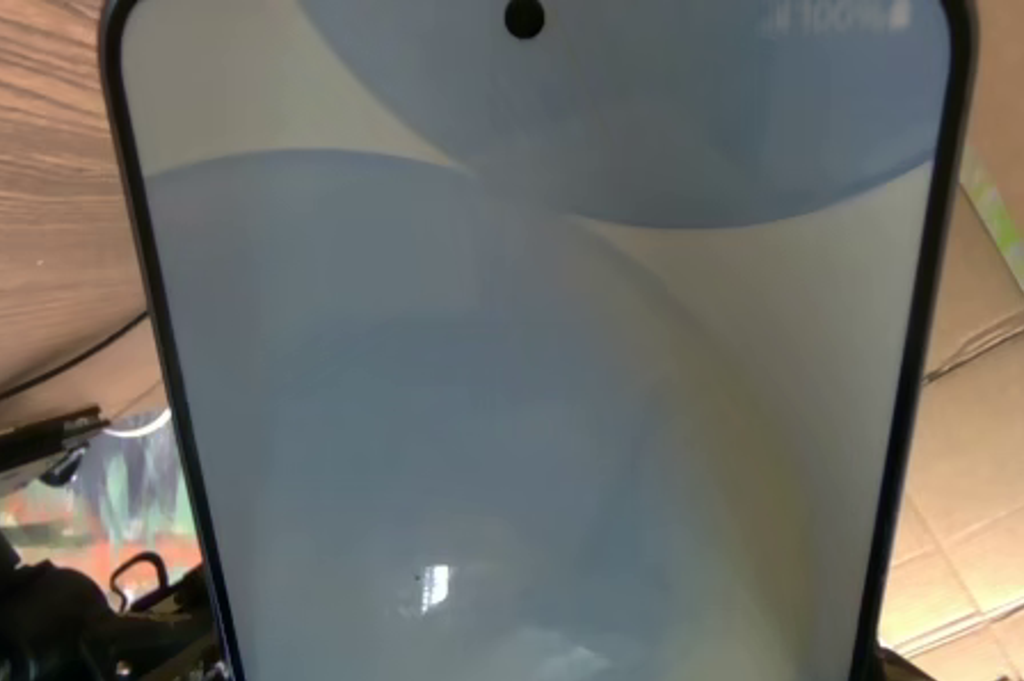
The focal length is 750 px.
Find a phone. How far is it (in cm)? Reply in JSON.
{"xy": [540, 227], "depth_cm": 6.8}
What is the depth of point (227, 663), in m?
0.085
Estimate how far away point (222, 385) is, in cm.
7.4
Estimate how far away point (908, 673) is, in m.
0.082
